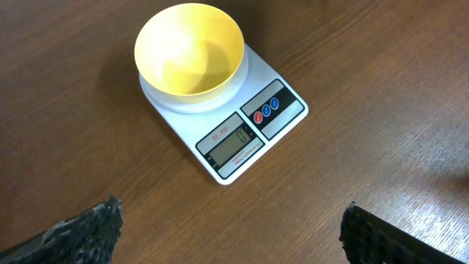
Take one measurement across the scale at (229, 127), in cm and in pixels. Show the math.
Real size ≈ 15.1 cm
Opposite edges: (178, 135), (263, 61)
Size in the image = sqrt((263 - 178)^2 + (135 - 61)^2) = 113 px
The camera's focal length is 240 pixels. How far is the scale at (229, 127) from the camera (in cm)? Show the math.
Depth = focal length * real size / size in the image = 240 * 15.1 / 113 = 32.1 cm
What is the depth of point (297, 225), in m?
0.279
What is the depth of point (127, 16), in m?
0.380
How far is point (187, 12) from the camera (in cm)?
28.0
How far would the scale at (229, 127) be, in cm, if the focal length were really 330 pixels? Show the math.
Depth = focal length * real size / size in the image = 330 * 15.1 / 113 = 44.1 cm
